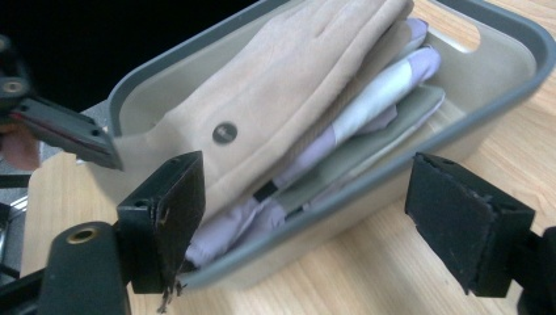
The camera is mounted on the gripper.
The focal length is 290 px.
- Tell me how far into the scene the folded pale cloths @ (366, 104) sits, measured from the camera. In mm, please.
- around 185 mm
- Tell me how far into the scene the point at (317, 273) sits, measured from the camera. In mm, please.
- around 208 mm
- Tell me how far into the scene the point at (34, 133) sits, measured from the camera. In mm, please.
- around 120 mm
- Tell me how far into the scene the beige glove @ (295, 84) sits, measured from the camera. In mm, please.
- around 166 mm
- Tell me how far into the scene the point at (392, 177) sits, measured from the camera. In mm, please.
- around 150 mm
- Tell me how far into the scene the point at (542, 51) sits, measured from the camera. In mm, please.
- around 159 mm
